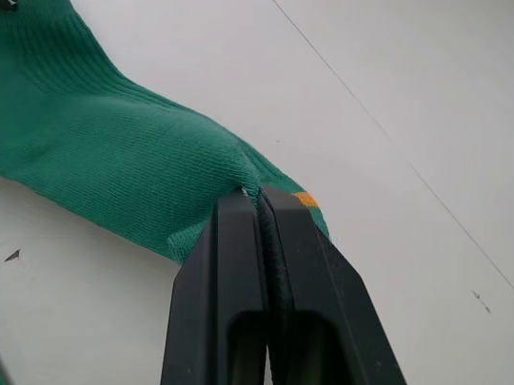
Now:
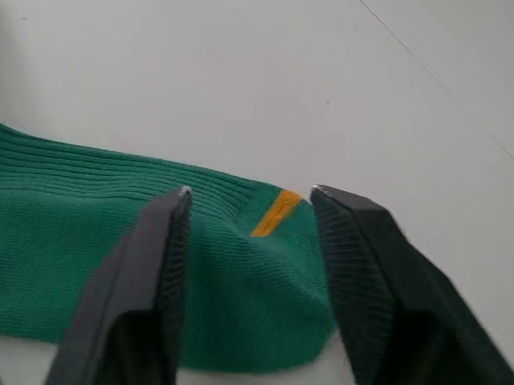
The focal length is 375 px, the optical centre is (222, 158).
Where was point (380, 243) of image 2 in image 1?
on the gripper
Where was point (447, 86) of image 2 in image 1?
[387, 124]
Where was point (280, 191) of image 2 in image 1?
moved
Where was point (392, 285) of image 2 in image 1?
on the gripper
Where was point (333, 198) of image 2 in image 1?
on the gripper
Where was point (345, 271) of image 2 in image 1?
on the gripper
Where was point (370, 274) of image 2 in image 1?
on the gripper
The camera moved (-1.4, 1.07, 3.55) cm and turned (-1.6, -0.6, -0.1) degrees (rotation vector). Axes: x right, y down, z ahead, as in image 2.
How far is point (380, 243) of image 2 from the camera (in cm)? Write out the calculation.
Match in image 1: it moves with the camera, so can't triangulate
Estimated depth ≈ 6.7 cm
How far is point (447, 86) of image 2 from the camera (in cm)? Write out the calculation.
Match in image 1: (387, 124)
Lens distortion: small
Corrected for the turn = (387, 124) rotated by (1.6, 0.6, 0.1) degrees = (392, 114)
Parallax in x = 392 − 447 = -55 px
Pixels from centre = 392 − 222 = 170 px
Depth = (focal length × move right − pixels from centre × move ahead) / parallax = (375 × (-1.4) − 170 × 3.55) / (-55) = (-525 − 603.5) / (-55) = -1128.5 / (-55) = 20.5 cm
